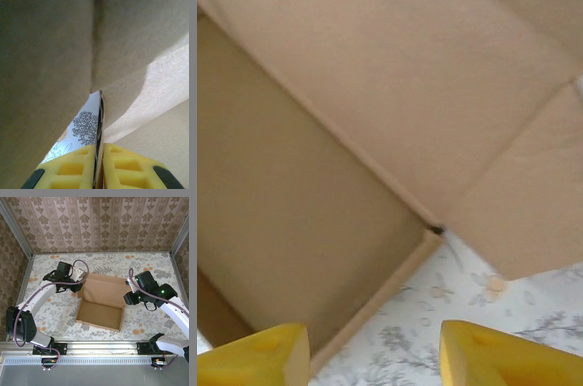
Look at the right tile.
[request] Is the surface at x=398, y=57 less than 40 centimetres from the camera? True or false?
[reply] true
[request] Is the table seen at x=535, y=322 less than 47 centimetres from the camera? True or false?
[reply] true
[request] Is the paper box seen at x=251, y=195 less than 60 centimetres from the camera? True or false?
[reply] true
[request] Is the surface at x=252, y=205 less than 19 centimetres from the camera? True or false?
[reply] false
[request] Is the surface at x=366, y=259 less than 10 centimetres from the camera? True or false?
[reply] false
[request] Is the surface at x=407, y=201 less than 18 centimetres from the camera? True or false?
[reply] false
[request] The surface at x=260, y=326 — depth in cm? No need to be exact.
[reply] 31
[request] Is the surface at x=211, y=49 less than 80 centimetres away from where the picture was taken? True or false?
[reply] true
